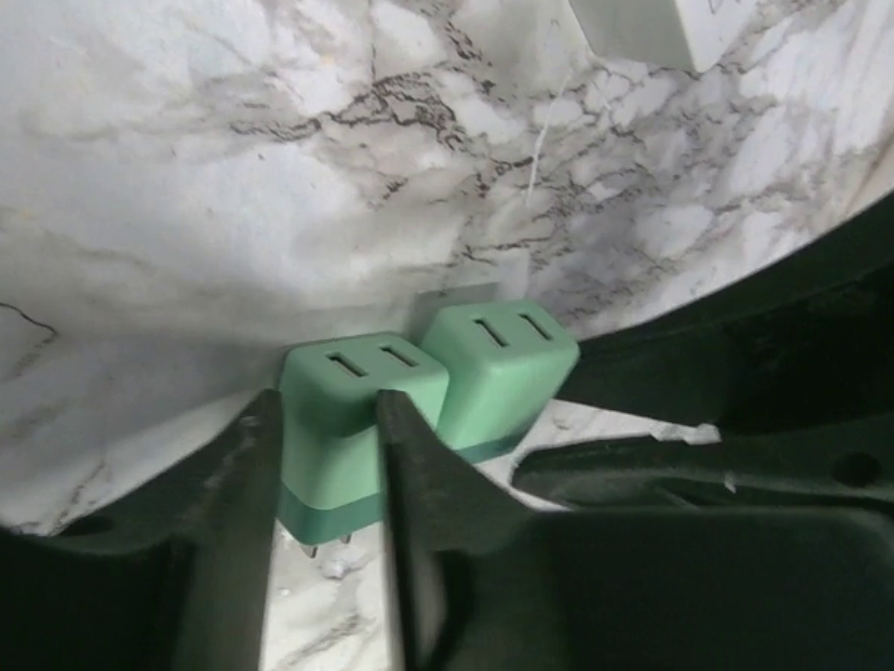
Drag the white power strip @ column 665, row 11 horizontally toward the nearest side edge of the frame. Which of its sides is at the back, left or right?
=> left
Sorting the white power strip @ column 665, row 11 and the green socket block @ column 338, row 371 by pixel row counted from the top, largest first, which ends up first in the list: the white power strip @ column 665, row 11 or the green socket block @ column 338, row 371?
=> the green socket block
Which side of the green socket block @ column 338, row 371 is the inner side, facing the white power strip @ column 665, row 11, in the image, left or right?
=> right
